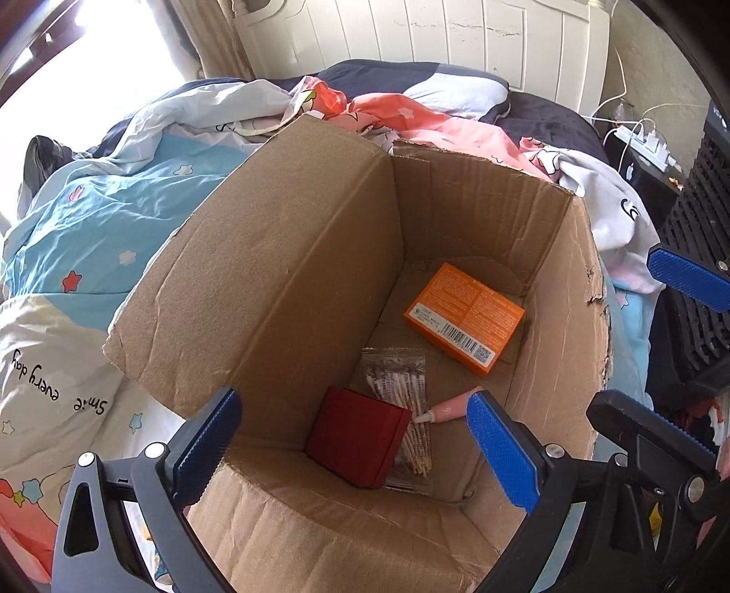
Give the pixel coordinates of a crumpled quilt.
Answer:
(113, 215)

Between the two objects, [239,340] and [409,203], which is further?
[409,203]

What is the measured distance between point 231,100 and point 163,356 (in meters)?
0.427

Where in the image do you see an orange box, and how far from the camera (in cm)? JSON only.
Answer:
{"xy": [463, 315], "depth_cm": 25.4}

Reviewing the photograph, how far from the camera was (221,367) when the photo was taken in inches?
5.12

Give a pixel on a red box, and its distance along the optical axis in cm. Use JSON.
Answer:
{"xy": [357, 449], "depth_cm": 19.7}

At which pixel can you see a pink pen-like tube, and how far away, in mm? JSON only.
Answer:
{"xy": [450, 405], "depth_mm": 230}

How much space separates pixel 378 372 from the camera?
0.261m

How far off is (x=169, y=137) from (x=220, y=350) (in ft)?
1.511

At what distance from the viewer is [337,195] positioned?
17.6 centimetres

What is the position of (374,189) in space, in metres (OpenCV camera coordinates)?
(0.016, -0.095, 0.203)

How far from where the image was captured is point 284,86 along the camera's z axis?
0.790 m

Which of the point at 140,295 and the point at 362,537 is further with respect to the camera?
the point at 140,295

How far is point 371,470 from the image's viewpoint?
0.188 m

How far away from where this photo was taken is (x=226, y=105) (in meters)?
0.326

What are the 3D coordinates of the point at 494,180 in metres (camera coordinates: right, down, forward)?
(0.113, -0.106, 0.187)

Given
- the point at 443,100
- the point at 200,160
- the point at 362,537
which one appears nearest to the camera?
the point at 362,537

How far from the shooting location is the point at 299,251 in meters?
0.158

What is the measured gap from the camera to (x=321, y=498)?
123mm

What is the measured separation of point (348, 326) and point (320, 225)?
9.5cm

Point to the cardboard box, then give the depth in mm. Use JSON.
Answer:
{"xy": [282, 256], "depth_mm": 154}

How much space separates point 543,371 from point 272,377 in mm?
191
